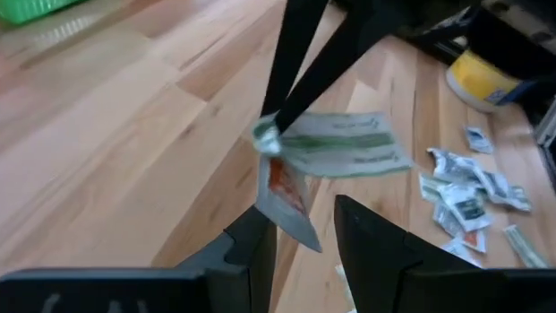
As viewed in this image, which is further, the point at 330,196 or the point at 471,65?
the point at 471,65

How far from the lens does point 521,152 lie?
16.86 inches

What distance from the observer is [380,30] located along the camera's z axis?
9.1 cm

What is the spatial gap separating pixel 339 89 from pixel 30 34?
32.1 centimetres

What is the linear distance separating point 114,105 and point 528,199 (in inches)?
19.01

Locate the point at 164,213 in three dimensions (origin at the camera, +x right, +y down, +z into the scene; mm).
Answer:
(-81, 41, 207)

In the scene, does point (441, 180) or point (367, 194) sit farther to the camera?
point (441, 180)

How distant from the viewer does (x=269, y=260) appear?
0.298 ft

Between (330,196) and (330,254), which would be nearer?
(330,254)

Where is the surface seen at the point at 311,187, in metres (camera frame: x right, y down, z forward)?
(0.030, 0.028, 0.262)

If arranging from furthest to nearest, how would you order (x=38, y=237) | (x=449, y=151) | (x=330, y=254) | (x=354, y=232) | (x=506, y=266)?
1. (x=449, y=151)
2. (x=506, y=266)
3. (x=330, y=254)
4. (x=38, y=237)
5. (x=354, y=232)

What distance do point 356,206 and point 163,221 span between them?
6.19 inches

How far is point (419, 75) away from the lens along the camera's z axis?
1.525ft

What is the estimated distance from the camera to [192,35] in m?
0.34

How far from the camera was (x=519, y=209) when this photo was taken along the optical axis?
341mm

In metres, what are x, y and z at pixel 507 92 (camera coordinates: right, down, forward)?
(0.345, -0.096, 0.427)

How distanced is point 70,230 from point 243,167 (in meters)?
0.13

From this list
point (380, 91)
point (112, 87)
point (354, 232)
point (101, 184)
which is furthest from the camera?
point (380, 91)

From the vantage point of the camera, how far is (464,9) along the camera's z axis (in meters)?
0.09

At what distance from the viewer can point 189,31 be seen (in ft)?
1.12

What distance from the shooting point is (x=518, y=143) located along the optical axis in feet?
1.45

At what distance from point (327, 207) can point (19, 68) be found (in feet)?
0.92

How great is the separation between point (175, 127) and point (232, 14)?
217 mm
